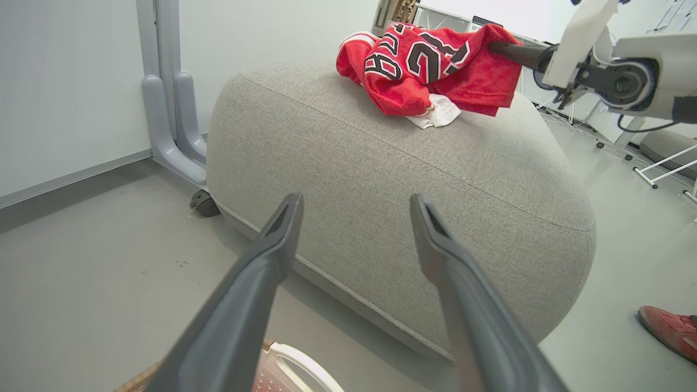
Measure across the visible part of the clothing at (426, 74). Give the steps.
Physical size ≈ 22.3 cm
Edges: (339, 73), (518, 76)
Apparent size = √((518 − 339)² + (76 − 73)²) = 179 px
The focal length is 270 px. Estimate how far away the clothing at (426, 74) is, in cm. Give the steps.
Distance from the camera = focal length × physical size ÷ apparent size = 270 × 22.3 ÷ 179 = 33.6 cm
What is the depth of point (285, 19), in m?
0.741
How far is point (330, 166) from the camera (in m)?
0.316
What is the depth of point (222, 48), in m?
0.612
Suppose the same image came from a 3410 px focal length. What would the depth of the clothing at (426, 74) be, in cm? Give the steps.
Distance from the camera = focal length × physical size ÷ apparent size = 3410 × 22.3 ÷ 179 = 424.8 cm
